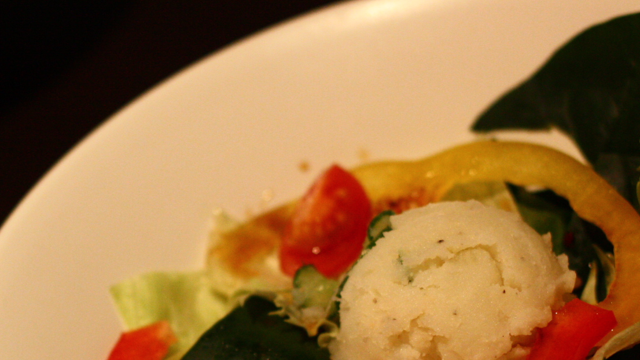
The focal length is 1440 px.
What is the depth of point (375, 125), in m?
0.281
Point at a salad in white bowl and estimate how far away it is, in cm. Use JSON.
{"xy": [448, 332], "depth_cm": 22.9}
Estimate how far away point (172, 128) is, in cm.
28.0
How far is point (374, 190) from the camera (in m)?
0.267
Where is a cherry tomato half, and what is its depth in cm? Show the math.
Position in the image: (327, 225)
Endpoints: (291, 275), (353, 175)
Size in the image = sqrt((353 - 291)^2 + (275 - 175)^2) = 118 px
Real size ≈ 2.2 cm
Distance from the camera = focal length * real size / size in the image = 1440 * 2.2 / 118 = 26.8 cm
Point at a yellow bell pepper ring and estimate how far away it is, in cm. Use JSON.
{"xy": [486, 168], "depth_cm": 25.5}
